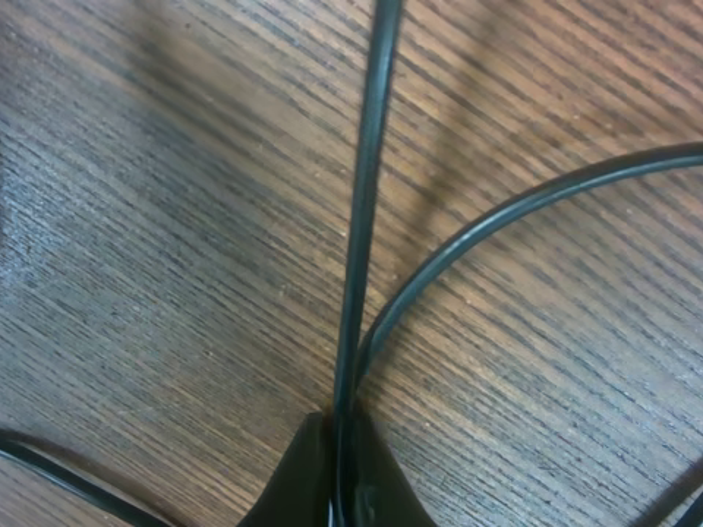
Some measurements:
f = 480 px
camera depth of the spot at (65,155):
9.0 cm
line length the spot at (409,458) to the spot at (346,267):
4.3 cm
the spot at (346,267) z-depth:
8.9 cm
